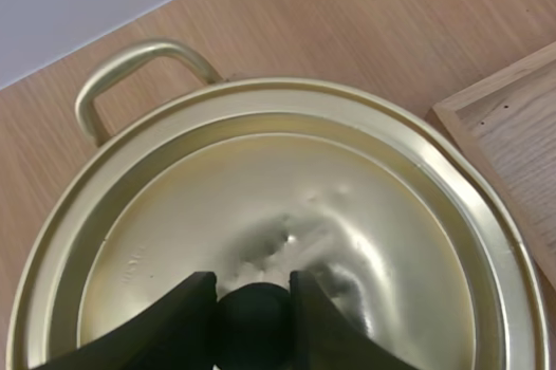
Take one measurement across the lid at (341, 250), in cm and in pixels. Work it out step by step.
Real size ~ 15.8 cm
Edge pixels: (52, 212), (533, 276)
Size in the image = sqrt((533 - 52)**2 + (276 - 212)**2) = 485 px
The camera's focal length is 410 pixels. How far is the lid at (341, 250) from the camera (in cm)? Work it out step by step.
Distance = focal length * real size / size in the image = 410 * 15.8 / 485 = 13.4 cm
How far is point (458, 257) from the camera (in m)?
0.136
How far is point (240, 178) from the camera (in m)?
0.145
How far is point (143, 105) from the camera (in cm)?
24.1
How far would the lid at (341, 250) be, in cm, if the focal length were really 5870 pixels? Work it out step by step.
Distance = focal length * real size / size in the image = 5870 * 15.8 / 485 = 191.2 cm
